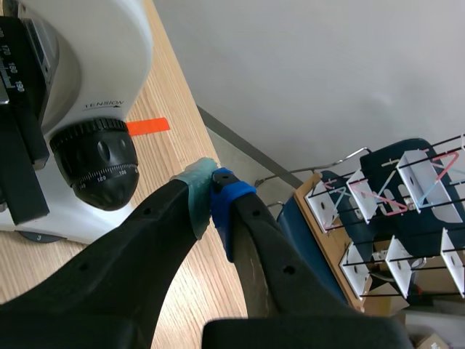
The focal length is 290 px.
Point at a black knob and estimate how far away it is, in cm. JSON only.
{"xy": [94, 152], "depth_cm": 19.2}
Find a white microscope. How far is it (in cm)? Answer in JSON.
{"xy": [76, 57], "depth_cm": 13.8}
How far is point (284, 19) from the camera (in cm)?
94.7
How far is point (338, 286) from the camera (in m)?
1.031
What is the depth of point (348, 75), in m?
1.052
